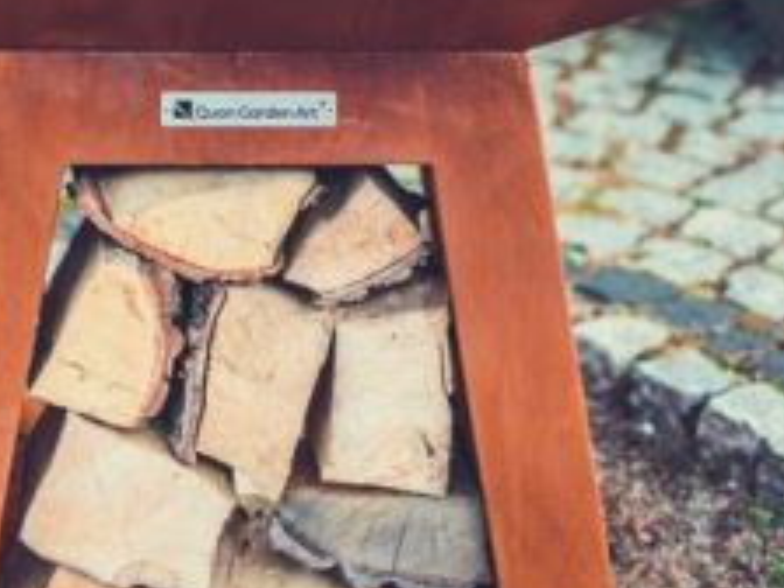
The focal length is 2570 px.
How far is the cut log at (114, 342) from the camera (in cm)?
342.4
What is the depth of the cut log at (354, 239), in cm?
343.9
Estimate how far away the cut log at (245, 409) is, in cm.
342.0
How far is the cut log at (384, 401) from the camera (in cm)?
344.1
